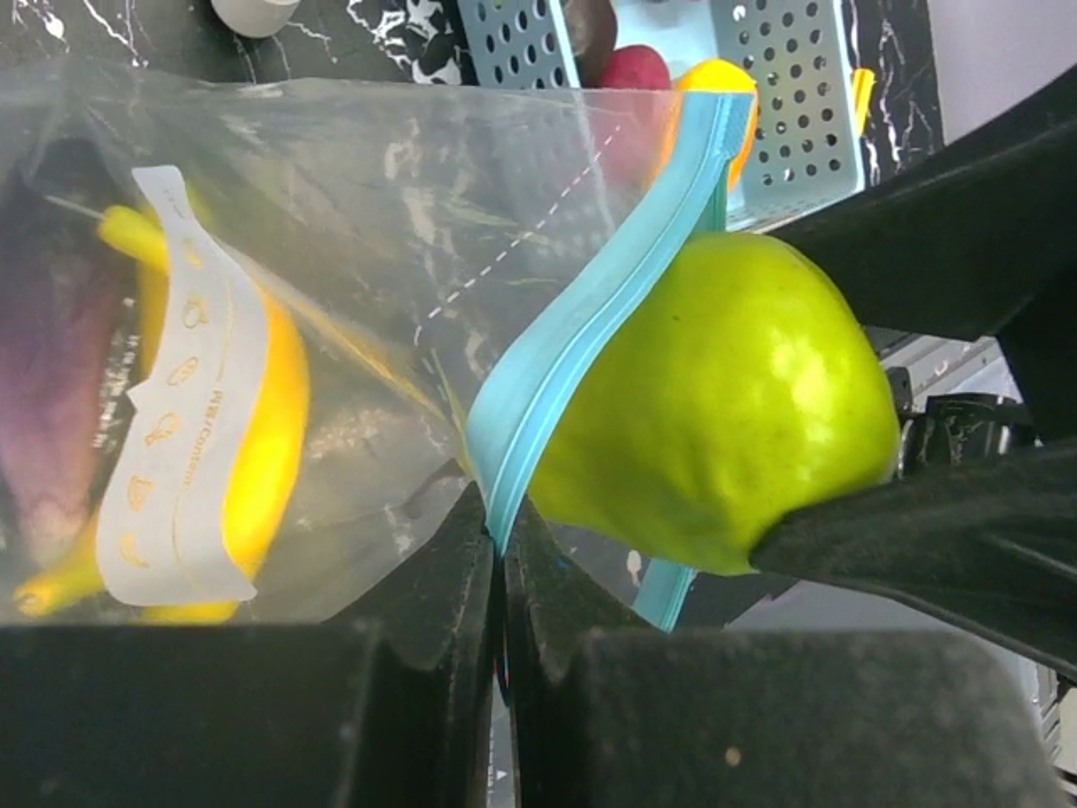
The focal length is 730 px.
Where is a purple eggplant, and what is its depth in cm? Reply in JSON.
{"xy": [58, 281], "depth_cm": 27.3}
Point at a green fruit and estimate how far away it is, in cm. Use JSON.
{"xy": [727, 425], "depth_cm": 13.3}
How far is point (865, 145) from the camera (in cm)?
58.0
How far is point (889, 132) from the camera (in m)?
0.60
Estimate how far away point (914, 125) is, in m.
0.62
